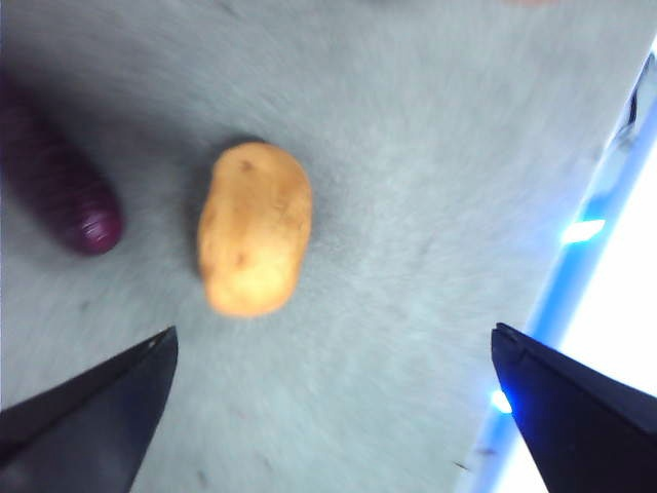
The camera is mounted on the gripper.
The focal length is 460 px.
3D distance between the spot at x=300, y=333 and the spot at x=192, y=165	0.122 metres
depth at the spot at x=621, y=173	0.314 metres
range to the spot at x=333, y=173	0.292 metres
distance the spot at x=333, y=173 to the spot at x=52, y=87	0.173 metres
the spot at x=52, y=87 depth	0.277 metres
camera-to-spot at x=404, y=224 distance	0.297 metres
